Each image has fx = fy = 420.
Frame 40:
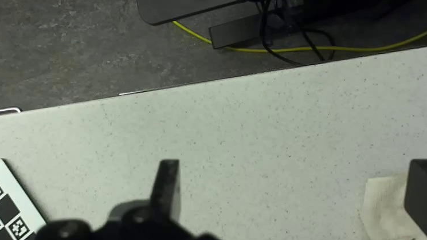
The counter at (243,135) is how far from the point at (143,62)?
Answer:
1.019 m.
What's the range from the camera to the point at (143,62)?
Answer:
1.452 m.
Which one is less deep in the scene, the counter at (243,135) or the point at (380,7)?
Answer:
The counter at (243,135).
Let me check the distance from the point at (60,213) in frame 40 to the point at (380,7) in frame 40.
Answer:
1.140 m.
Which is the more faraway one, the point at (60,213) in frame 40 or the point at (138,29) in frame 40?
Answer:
The point at (138,29) in frame 40.
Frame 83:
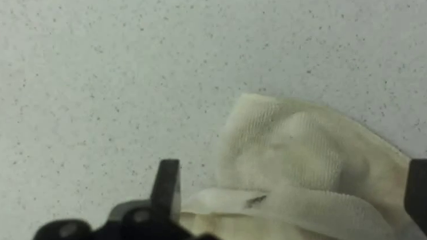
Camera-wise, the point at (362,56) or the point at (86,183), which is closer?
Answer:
The point at (362,56).
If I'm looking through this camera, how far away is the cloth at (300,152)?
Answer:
0.303 m.
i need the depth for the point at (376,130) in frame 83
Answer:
0.293 m.
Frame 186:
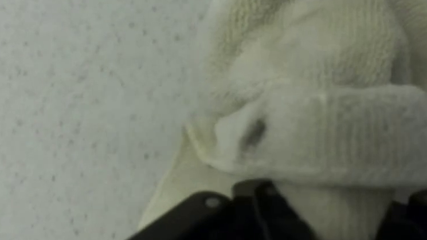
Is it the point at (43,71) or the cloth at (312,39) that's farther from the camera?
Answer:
The point at (43,71).
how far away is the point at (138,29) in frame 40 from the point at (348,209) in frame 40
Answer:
1.138 m.
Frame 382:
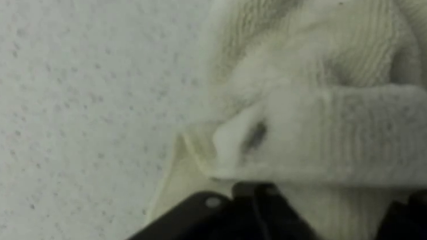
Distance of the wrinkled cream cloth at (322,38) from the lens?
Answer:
0.141 m.
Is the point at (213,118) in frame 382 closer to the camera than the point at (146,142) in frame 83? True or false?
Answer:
True.
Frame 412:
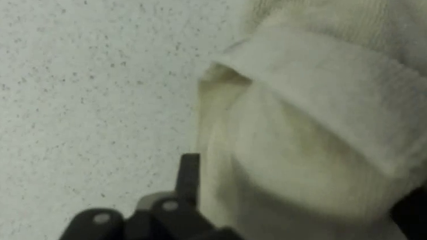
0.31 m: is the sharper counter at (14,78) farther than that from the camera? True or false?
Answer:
False.
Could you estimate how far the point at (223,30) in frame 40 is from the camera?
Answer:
1.340 m.
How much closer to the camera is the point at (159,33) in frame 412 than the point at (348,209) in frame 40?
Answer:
0.254 m.
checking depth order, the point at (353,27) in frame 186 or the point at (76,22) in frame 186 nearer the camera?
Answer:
The point at (353,27) in frame 186.
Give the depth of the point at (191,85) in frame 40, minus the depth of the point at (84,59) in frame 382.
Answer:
0.332 m.
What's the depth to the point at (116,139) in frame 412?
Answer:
0.253 m.
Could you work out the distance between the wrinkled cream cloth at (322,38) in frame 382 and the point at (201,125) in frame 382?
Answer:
0.062 m.
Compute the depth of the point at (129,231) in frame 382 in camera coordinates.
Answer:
0.203 m.
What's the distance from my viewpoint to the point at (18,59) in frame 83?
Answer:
0.321 m.
